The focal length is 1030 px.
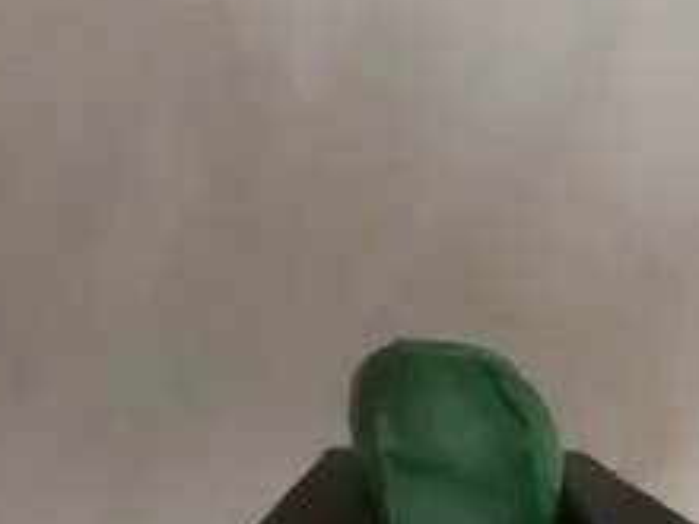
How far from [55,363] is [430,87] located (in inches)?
2.54

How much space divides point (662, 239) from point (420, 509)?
7.3cm

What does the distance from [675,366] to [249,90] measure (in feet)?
0.239

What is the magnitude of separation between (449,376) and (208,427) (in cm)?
6.0

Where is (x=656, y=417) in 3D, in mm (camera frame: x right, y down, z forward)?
(45, 23, 151)

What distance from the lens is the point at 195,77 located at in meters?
0.140

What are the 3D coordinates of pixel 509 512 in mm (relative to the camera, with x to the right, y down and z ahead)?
(14, 23, 91)

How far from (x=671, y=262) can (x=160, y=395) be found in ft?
0.248

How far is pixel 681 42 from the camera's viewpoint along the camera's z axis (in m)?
0.143

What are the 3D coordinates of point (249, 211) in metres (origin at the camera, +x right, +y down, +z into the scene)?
(-0.014, -0.007, 0.143)

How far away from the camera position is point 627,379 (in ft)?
0.492

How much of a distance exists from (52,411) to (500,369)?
7.4 centimetres

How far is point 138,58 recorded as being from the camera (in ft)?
0.457

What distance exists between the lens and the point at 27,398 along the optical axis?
14.5 cm

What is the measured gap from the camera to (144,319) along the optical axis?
0.144 m

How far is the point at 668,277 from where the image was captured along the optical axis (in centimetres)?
14.8

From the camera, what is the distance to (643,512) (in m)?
0.091

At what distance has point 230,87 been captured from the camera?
140 millimetres
